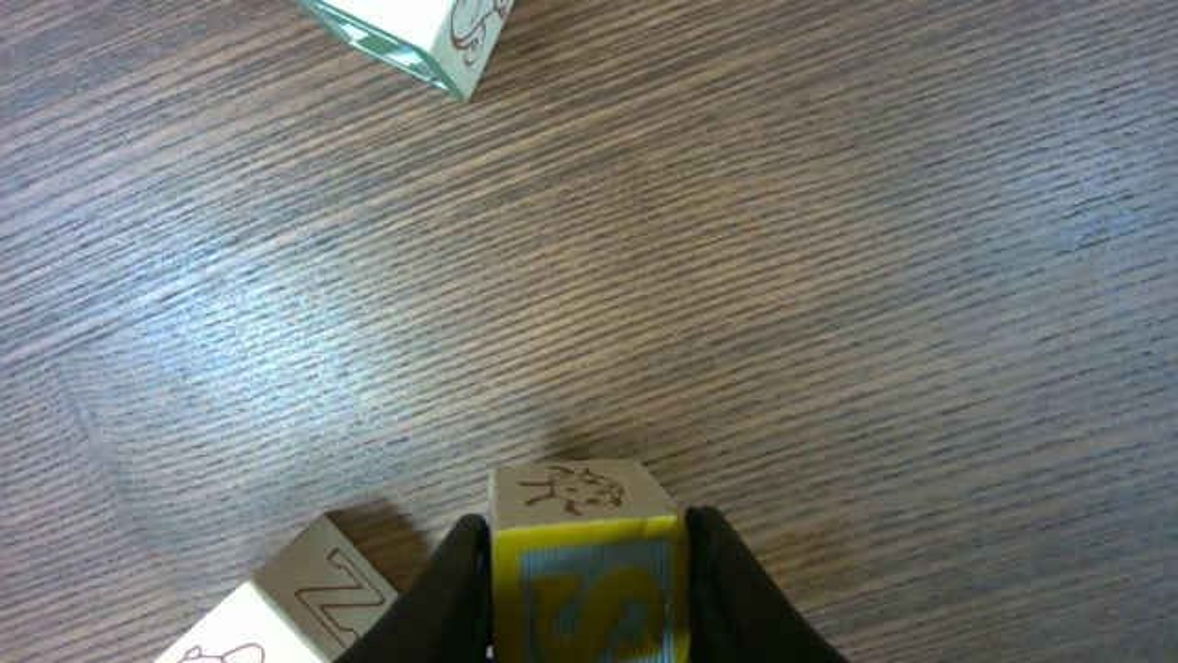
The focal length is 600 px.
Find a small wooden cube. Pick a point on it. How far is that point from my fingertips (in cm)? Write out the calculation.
Where the fingertips would meet: at (586, 544), depth ≈ 9.5 cm
Small wooden cube: at (586, 518), depth ≈ 8.3 cm
Ahead = object depth − fingertip depth = 8.3 − 9.5 = -1.2 cm
Right of the fingertips ≈ 0.0 cm
Down from the fingertips ≈ -0.8 cm
Distance = √(ahead² + right² + down²) = √((-1.2)² + 0.0² + (-0.8)²) = 1.4 cm
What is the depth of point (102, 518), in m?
0.14
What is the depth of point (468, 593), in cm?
7.5
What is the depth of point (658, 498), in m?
0.09
